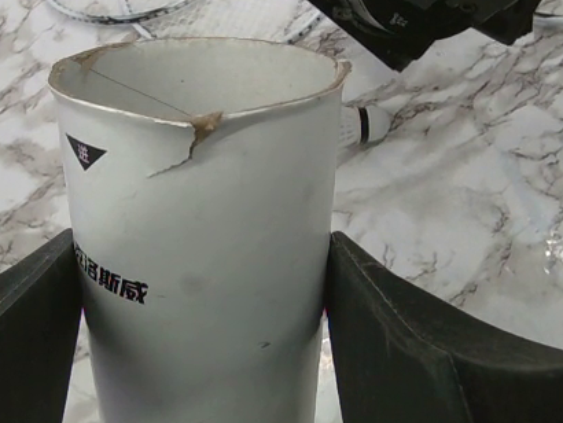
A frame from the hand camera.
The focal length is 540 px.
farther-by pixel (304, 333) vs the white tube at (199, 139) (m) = 0.033
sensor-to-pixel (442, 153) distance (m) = 0.399
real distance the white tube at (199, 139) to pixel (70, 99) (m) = 0.030
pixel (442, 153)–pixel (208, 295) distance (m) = 0.322
